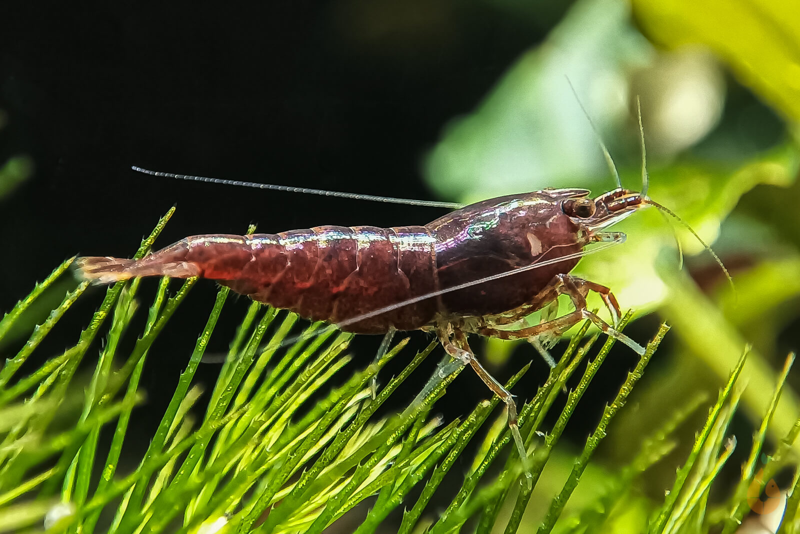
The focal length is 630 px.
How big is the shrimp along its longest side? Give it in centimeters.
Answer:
2.6
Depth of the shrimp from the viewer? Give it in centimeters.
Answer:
2.6
